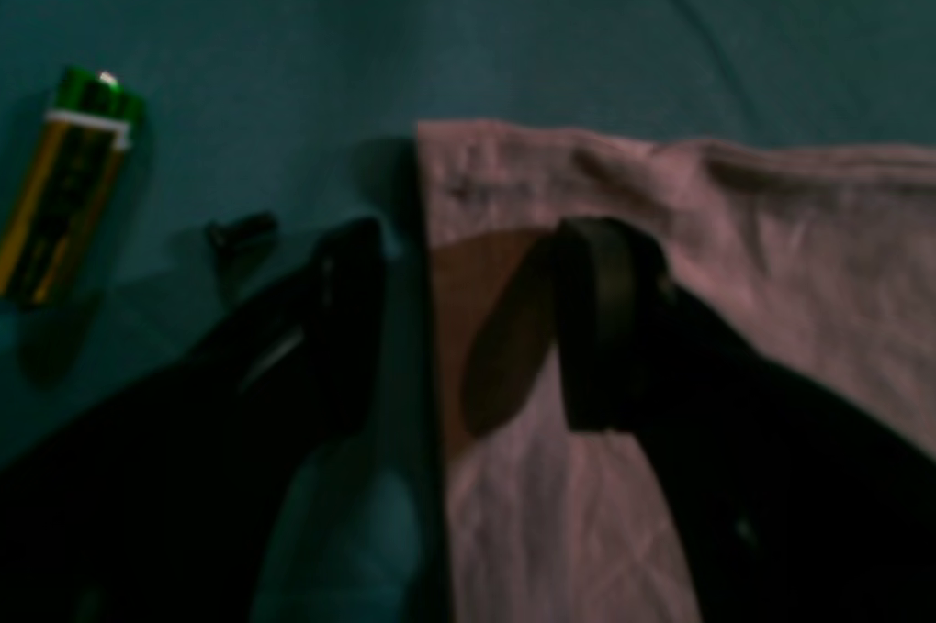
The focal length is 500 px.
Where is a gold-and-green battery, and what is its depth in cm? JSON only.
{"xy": [64, 188], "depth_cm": 10.4}
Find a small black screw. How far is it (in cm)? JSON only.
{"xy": [243, 232], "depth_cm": 11.0}
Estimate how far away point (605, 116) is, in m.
0.11
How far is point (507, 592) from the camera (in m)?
0.12
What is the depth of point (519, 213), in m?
0.11
